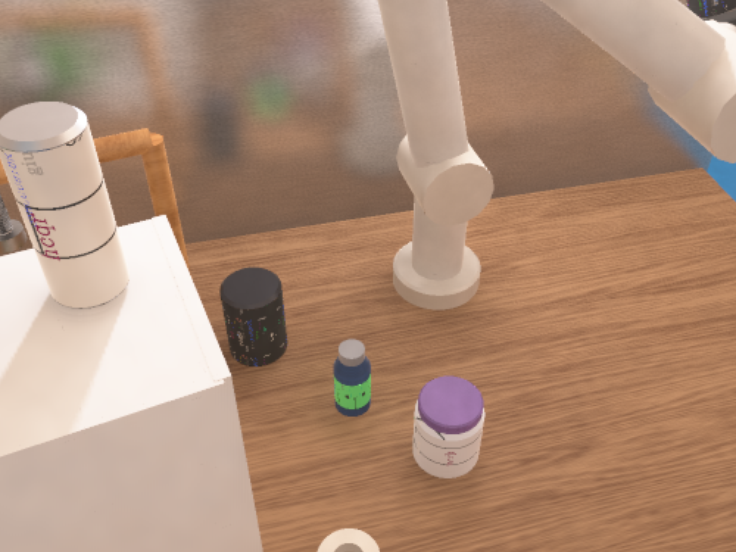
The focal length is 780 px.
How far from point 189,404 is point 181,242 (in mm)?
494

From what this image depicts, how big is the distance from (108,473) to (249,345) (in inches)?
18.32

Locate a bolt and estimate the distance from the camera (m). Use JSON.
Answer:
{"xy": [2, 227], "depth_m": 0.850}

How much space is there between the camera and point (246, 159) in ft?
3.602

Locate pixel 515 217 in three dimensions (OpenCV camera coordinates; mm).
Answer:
(234, -93, 1219)

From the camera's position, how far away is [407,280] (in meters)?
1.060

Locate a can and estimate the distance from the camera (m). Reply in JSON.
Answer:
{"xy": [253, 315], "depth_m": 0.927}

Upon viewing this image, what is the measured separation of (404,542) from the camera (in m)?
0.816

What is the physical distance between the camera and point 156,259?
0.576 meters

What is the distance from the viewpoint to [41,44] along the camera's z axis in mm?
928

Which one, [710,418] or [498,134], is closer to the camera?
[710,418]

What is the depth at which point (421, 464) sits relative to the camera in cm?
87.0

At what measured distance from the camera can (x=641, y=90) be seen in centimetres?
117.8

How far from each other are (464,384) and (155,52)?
21.73 inches

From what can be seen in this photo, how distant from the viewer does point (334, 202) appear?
1.184m

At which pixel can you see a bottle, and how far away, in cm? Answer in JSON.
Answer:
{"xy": [352, 379], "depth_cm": 88.9}

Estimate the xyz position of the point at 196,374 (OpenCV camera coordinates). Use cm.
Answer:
(-10.8, 6.2, 49.5)

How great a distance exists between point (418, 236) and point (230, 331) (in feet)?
0.895

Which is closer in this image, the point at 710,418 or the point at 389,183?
the point at 710,418
